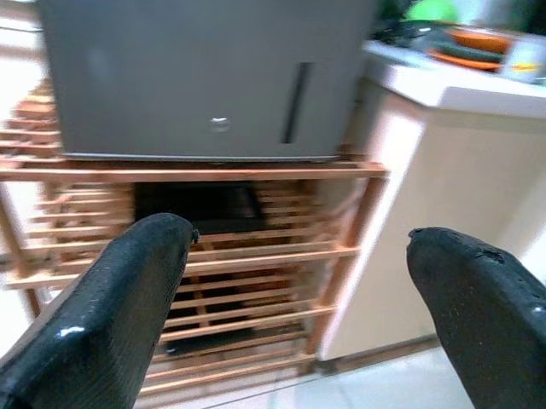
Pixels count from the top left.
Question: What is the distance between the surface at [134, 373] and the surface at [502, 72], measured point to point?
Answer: 91.4 cm

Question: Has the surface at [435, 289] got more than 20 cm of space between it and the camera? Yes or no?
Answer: no

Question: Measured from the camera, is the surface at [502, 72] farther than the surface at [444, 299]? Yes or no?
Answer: yes

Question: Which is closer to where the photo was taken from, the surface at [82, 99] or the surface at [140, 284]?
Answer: It's the surface at [140, 284].

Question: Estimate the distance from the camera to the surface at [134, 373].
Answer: Roughly 7.0 cm from the viewpoint.

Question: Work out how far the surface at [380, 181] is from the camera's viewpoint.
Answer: Close to 58.0 cm.

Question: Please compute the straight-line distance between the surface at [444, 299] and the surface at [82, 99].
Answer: I'd say 41.5 cm.

